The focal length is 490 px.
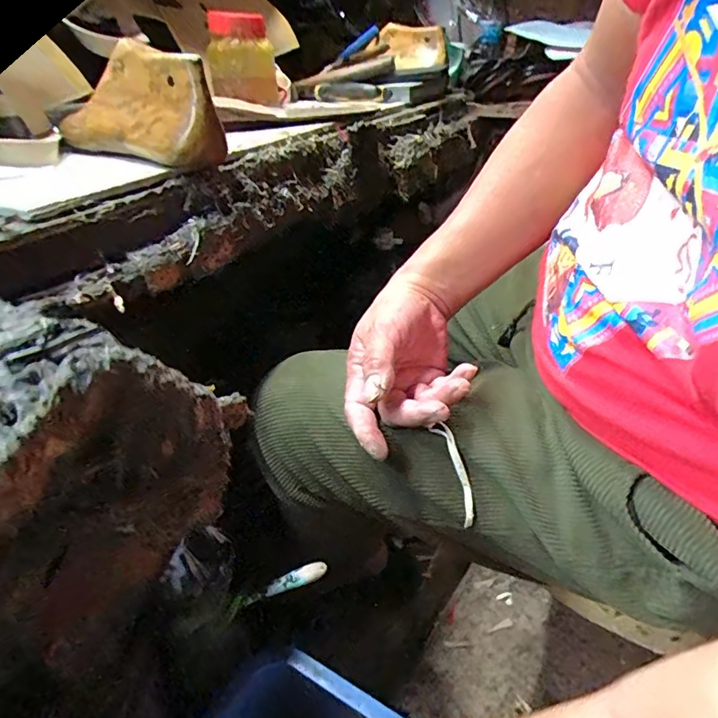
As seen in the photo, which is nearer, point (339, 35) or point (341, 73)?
point (341, 73)

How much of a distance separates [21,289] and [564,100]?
408 mm

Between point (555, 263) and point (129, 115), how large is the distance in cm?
35.3

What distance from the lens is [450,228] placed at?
42.5cm

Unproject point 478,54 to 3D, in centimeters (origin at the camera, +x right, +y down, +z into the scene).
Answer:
(25.3, -64.7, 104.2)

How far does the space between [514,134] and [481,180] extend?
0.149ft

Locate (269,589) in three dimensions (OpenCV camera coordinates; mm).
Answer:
(-88, 226, 479)

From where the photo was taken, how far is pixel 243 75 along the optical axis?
1.975 ft

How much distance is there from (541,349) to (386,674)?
580 millimetres

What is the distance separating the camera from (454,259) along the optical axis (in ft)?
1.361

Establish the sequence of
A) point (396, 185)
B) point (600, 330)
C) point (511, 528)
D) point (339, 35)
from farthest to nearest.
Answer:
point (339, 35) → point (396, 185) → point (511, 528) → point (600, 330)

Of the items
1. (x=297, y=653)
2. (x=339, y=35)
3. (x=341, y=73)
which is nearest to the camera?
(x=297, y=653)

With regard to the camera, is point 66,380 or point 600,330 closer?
point 66,380

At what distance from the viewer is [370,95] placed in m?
0.708

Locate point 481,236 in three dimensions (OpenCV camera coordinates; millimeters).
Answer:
(104, -104, 414)

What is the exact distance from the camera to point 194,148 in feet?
1.225

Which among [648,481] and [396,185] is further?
[396,185]

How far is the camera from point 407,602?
75.3 centimetres

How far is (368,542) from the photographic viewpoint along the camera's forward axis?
757 millimetres

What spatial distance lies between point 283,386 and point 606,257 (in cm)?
26.5

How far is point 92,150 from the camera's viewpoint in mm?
455

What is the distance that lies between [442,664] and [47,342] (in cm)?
75.1

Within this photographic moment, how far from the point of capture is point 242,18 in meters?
0.602
